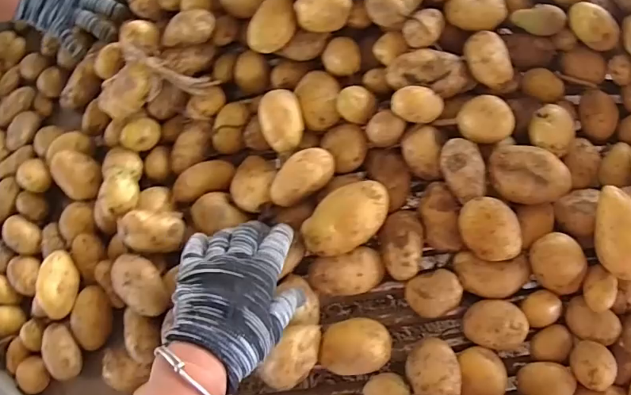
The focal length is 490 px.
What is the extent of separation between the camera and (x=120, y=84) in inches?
18.20

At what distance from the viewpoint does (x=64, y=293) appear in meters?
0.444

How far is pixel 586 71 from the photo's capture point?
1.387ft

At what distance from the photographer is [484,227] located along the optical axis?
368 millimetres

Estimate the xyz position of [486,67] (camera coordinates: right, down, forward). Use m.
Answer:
(0.143, -0.120, 0.401)

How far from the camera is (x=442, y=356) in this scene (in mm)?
367

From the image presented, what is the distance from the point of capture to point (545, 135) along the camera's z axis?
0.392m

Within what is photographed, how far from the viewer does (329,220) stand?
397 mm

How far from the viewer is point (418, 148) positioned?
0.421 metres

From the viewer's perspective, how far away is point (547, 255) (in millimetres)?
364
